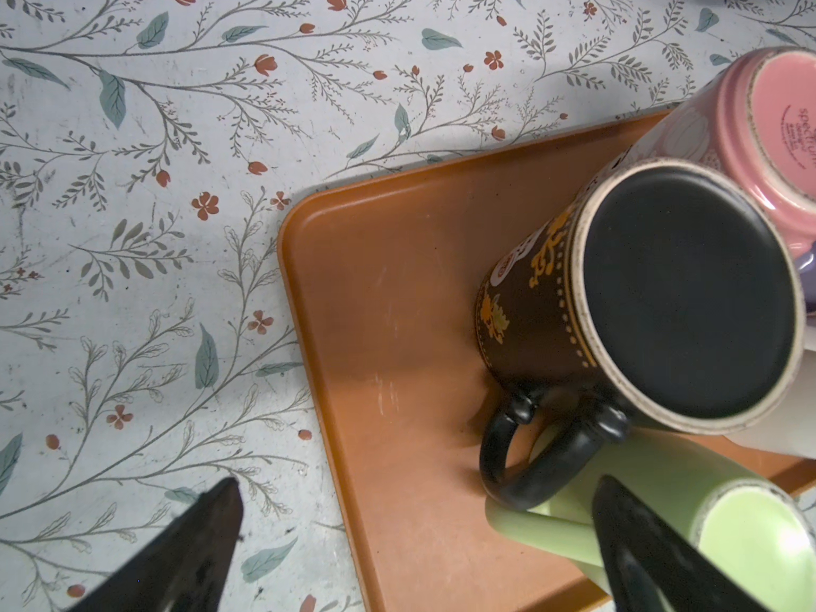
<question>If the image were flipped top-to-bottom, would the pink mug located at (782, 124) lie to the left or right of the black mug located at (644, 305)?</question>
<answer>right</answer>
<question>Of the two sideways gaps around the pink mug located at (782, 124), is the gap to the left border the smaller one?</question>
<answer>no</answer>
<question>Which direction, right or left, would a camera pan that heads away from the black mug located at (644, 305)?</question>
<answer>left</answer>
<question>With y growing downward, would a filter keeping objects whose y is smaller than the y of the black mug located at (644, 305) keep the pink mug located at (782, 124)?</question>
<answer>yes</answer>
